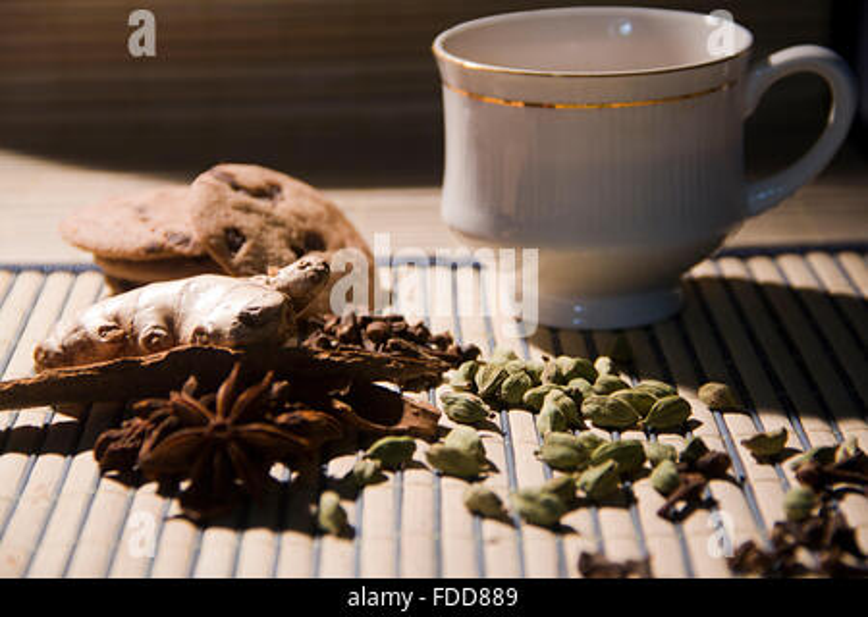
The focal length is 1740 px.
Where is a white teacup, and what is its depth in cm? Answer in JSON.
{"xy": [612, 147], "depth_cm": 41.7}
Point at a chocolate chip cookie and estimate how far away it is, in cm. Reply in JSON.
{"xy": [265, 218], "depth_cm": 46.2}
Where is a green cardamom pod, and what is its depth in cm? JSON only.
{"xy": [454, 461], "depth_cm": 37.6}
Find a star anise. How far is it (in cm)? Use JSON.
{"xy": [220, 446], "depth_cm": 37.1}
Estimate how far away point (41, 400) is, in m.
0.393
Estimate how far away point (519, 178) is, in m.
0.423
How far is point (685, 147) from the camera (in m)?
0.420
